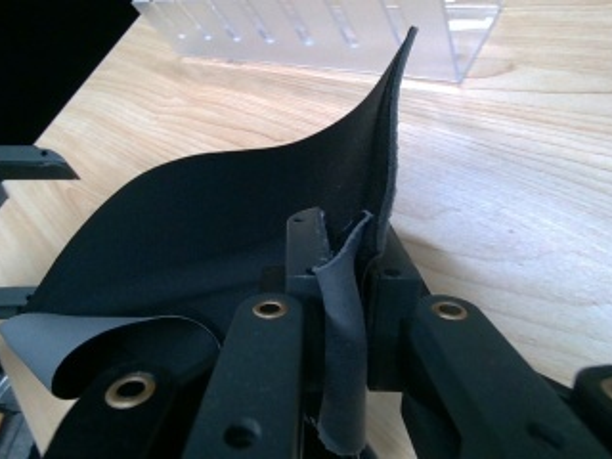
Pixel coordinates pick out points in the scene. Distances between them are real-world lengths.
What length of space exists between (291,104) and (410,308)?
0.259 m

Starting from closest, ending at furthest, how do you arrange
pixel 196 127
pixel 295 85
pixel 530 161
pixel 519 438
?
pixel 519 438
pixel 530 161
pixel 295 85
pixel 196 127

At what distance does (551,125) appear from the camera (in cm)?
21.4

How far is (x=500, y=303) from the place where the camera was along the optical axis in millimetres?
189

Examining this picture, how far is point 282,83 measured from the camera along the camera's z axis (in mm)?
328

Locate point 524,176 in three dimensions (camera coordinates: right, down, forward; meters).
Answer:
(0.110, -0.026, 0.209)

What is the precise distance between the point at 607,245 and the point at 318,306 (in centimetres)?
16.1

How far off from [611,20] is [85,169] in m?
0.433

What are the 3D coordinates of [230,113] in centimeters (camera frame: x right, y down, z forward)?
(-6.2, -9.5, 34.1)

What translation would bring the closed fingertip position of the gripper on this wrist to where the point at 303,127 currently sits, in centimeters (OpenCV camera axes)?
(-1.0, -7.9, 18.3)

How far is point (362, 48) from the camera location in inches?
10.45

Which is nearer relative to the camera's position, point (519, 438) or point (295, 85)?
point (519, 438)

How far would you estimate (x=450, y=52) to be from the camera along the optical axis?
0.755ft

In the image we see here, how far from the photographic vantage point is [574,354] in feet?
0.553

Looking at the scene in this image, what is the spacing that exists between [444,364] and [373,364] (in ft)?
0.074

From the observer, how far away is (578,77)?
220 millimetres

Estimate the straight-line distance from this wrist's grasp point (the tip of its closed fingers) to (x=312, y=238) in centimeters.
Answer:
1.8

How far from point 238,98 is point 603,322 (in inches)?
11.42

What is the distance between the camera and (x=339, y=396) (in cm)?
8.3

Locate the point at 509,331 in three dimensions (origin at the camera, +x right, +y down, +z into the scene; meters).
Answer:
(0.089, 0.045, 0.183)

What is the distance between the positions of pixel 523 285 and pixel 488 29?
0.549 ft

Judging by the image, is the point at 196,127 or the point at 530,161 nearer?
the point at 530,161

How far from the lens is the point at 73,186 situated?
16.04 inches

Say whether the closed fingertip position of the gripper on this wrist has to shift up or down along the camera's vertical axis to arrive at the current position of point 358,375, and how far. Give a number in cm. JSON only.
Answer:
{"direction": "down", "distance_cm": 2.2}

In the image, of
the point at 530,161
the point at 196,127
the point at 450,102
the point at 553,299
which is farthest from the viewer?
the point at 196,127

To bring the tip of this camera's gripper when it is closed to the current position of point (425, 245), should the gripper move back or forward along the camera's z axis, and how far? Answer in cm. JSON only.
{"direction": "forward", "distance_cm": 10.4}

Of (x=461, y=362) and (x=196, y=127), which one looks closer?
(x=461, y=362)
